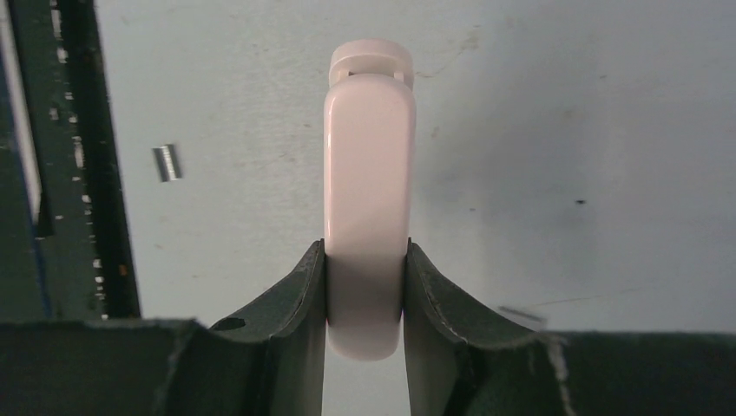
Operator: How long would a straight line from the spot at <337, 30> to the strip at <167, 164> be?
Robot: 15.8 centimetres.
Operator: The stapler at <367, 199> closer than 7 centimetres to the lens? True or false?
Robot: False.
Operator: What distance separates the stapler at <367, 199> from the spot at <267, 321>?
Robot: 5.2 centimetres.
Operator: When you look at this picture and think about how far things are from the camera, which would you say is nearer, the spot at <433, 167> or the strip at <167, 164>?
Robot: The spot at <433, 167>.
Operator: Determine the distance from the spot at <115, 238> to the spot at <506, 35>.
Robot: 33.4 centimetres.
